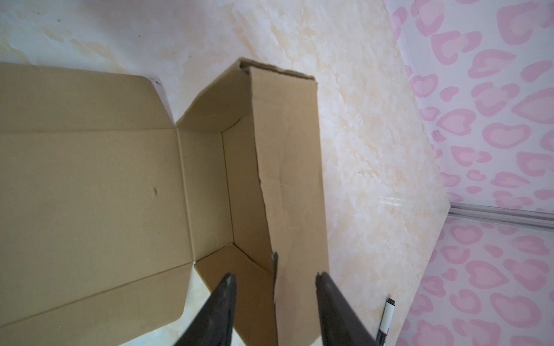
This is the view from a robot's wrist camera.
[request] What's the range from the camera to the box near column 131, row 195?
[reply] Approx. 18.8 centimeters.
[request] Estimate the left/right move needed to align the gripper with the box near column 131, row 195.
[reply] 13.8 centimeters left.
